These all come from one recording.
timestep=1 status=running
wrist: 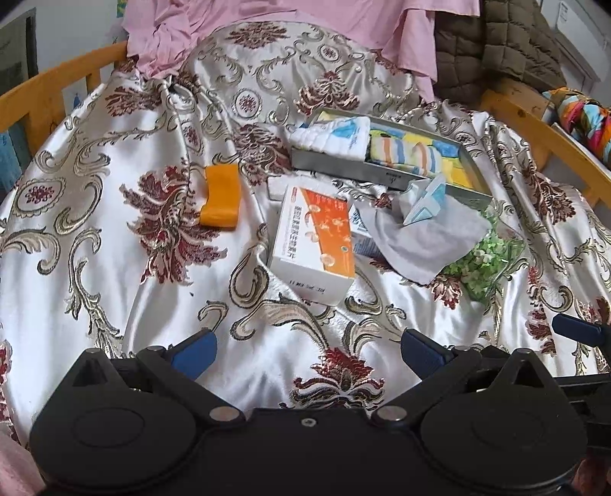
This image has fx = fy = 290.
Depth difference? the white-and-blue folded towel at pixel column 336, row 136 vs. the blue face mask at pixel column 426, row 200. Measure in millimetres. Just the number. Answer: 113
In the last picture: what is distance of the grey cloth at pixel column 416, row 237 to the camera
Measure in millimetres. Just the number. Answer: 320
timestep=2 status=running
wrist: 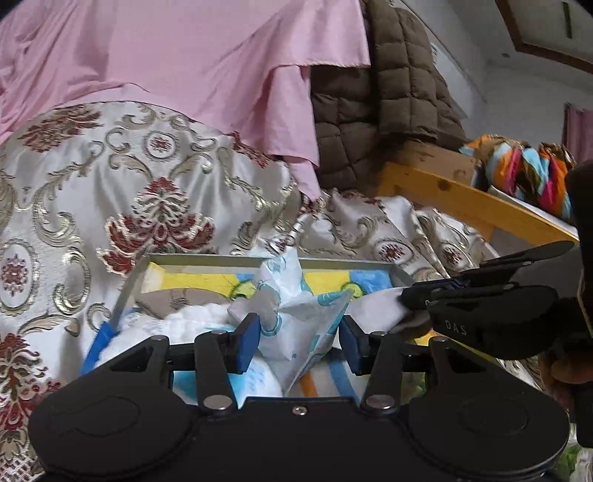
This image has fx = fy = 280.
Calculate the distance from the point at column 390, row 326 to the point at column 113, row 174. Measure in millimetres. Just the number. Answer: 373
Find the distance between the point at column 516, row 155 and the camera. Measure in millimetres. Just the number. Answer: 434
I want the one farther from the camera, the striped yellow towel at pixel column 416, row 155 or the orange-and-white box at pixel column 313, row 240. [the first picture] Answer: striped yellow towel
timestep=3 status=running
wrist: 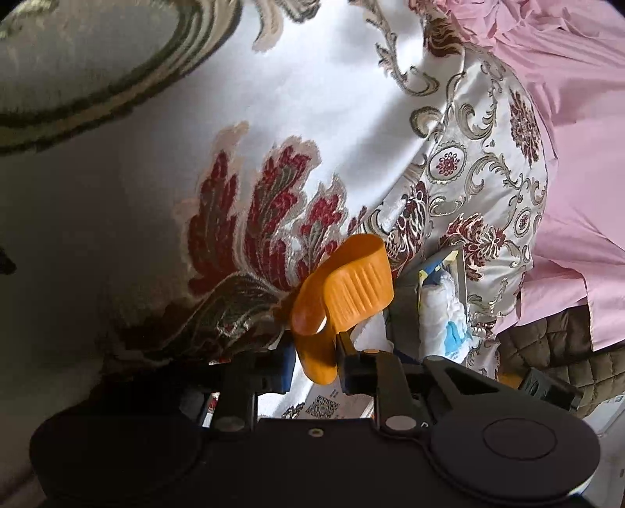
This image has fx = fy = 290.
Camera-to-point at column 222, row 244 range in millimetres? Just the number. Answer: 84
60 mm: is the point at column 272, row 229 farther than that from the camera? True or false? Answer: True
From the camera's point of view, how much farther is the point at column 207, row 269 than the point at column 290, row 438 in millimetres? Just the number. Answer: 25
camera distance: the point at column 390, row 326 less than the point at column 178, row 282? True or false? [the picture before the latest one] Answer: True
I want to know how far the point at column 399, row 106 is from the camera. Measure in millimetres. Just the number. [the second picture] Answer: 534
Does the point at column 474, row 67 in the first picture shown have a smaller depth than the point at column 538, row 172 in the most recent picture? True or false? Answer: False
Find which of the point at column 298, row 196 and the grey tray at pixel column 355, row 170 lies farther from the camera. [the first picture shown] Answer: grey tray at pixel column 355, row 170
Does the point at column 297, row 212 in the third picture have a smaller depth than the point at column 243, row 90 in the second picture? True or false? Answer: True
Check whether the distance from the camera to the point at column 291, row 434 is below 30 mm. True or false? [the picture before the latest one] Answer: False
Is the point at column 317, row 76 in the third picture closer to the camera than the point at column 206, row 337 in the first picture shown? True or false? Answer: True
